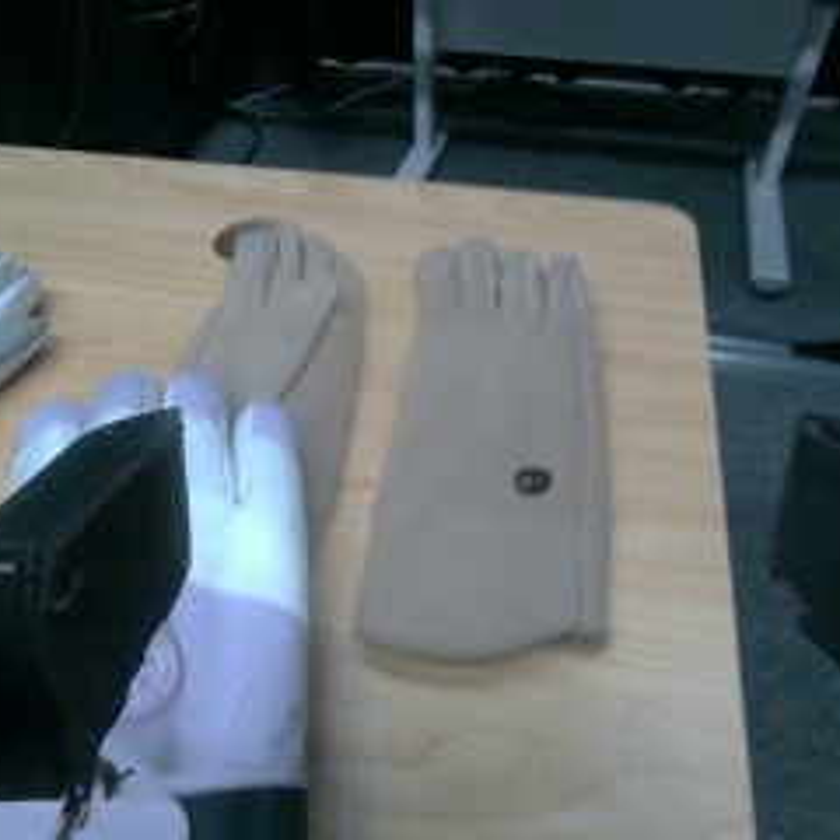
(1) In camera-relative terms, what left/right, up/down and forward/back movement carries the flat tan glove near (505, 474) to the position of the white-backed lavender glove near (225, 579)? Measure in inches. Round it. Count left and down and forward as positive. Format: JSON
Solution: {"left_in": 4, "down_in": 1, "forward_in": -3}
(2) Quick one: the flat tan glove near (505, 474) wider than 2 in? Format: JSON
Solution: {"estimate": true}
